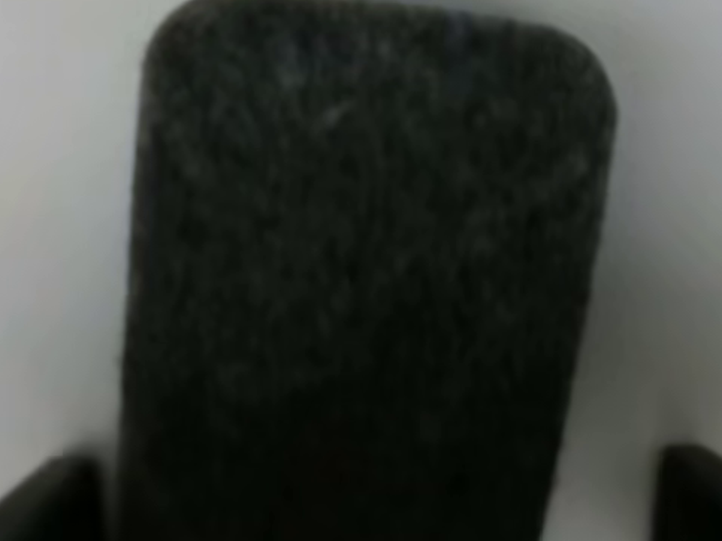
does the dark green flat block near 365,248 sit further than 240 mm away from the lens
nope

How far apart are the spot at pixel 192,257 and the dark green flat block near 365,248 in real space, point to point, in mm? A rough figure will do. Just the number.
21

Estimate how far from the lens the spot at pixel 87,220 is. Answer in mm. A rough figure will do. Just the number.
124

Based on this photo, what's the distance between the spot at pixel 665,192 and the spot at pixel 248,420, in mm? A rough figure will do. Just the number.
65

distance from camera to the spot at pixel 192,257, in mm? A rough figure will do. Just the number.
107

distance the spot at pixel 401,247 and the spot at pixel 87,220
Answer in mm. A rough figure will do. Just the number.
46

